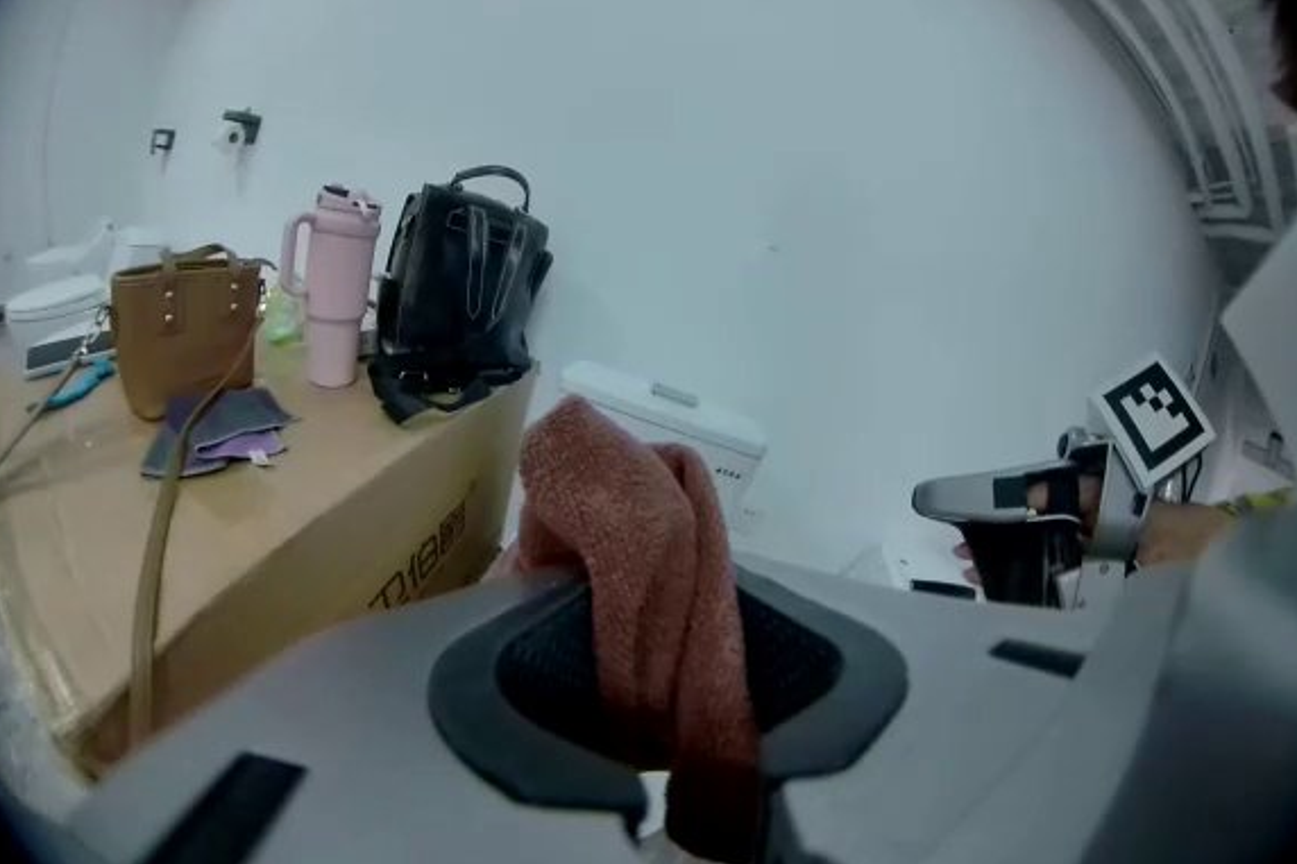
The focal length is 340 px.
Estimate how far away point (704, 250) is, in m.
0.656
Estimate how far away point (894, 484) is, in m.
0.796
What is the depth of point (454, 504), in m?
0.496
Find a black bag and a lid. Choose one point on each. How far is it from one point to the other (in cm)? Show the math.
Black bag: pixel (470, 257), depth ≈ 43.4 cm
Lid: pixel (606, 386), depth ≈ 52.7 cm
Difference across the image ≈ 26.3 cm
Depth difference = 52.7 − 43.4 = 9.3 cm
Distance = √(difference across the image² + depth difference²) = √(26.3² + 9.3²) = 27.9 cm
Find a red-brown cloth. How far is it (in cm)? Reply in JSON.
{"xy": [622, 506], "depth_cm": 8.3}
